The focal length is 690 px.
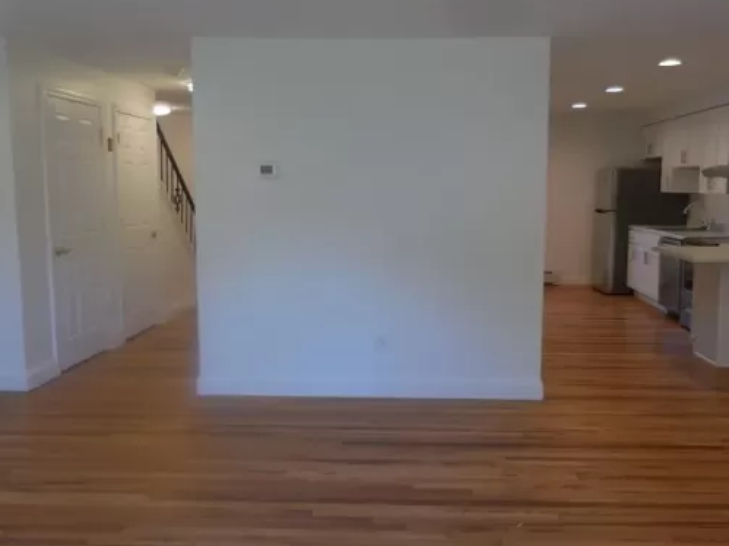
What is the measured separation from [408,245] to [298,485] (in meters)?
1.71

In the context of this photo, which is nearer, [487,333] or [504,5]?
[504,5]

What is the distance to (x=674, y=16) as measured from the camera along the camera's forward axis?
136 inches

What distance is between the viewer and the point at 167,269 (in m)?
7.06

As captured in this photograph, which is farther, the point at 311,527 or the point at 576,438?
the point at 576,438

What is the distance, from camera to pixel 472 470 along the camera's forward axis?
3373 millimetres

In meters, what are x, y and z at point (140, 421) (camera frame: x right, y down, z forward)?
(-1.31, 0.87, 4.16)

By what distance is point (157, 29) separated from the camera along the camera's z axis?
3988 mm

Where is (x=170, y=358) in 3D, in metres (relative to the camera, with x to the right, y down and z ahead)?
(-1.54, 0.68, 5.58)

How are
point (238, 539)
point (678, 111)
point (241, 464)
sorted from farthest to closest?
point (678, 111) > point (241, 464) > point (238, 539)

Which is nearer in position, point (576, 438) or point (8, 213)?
point (576, 438)

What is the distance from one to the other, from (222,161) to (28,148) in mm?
1403

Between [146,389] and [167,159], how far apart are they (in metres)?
3.38

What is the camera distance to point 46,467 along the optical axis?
11.5ft

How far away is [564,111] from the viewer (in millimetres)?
8584

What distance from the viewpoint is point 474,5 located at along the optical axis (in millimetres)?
3299

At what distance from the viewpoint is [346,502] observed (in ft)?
10.1

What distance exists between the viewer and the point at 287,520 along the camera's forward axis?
294 centimetres

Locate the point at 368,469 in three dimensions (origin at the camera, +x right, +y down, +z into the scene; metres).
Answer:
(0.02, 0.97, 3.41)

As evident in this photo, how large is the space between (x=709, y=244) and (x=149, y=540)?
5.46 metres

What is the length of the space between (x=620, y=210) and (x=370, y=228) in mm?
4953

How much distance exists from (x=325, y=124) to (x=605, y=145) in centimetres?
578

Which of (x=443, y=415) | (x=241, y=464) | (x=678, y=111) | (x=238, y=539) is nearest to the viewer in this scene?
(x=238, y=539)
